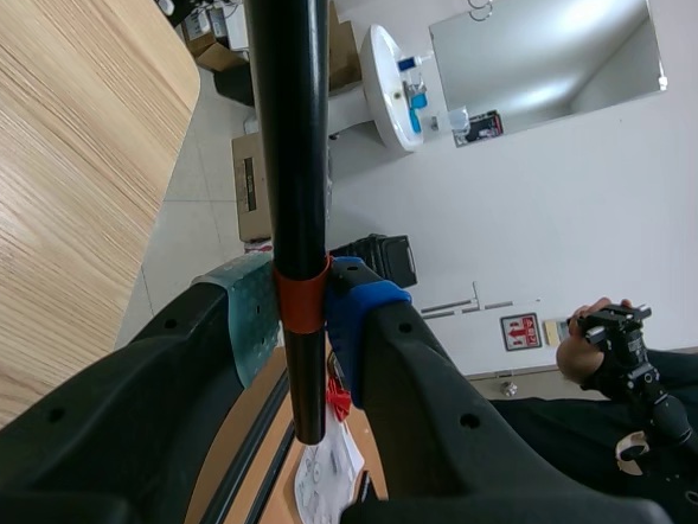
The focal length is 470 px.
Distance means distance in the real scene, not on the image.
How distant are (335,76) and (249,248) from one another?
886 millimetres

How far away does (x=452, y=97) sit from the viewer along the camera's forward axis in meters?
2.127

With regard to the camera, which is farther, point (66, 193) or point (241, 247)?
point (241, 247)

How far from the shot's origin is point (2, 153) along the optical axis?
295mm

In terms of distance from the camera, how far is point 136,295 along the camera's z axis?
1288 millimetres

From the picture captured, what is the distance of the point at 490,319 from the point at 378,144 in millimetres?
992

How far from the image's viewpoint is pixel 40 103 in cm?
32.7

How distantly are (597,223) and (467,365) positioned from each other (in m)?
0.872

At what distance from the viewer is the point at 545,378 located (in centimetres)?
216.8

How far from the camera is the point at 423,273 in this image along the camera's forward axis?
225.0 cm

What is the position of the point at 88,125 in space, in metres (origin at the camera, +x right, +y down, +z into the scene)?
(-0.209, -0.110, 0.365)

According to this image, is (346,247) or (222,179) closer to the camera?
(222,179)

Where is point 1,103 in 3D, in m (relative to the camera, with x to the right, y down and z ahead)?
(-0.230, -0.105, 0.300)

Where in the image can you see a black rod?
[289, 157]

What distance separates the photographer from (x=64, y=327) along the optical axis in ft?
1.023

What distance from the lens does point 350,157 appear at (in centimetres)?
229.8

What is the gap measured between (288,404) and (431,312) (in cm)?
149.6

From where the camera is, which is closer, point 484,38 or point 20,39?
point 20,39
